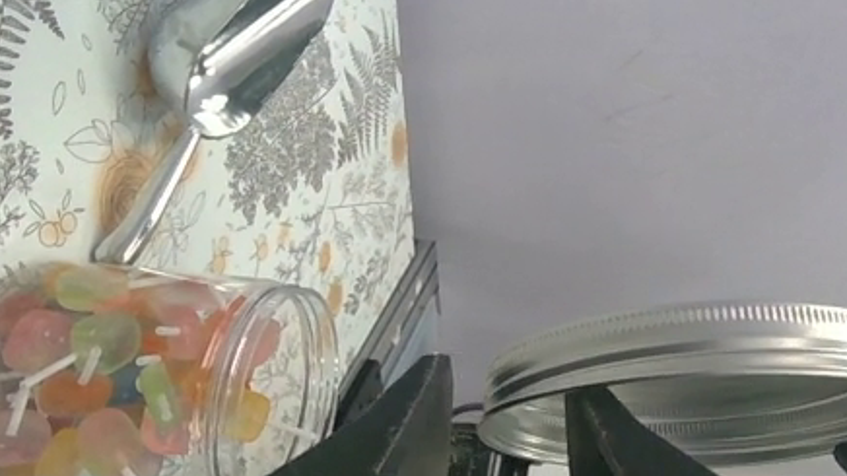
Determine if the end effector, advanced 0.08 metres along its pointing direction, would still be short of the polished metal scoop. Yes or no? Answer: Yes
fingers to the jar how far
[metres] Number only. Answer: 0.155
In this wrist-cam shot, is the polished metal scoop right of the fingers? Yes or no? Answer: No
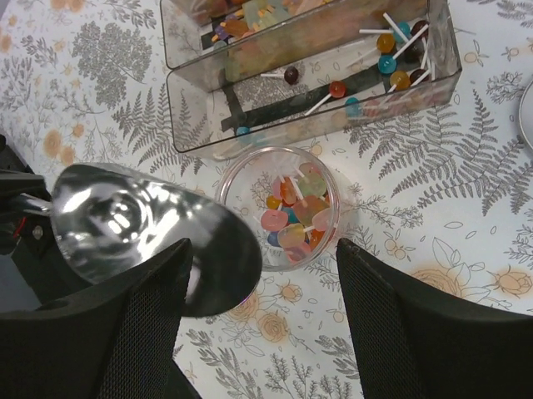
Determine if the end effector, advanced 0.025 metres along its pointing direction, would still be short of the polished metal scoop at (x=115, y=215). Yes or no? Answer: No
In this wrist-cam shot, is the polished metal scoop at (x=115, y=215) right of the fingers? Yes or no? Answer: No
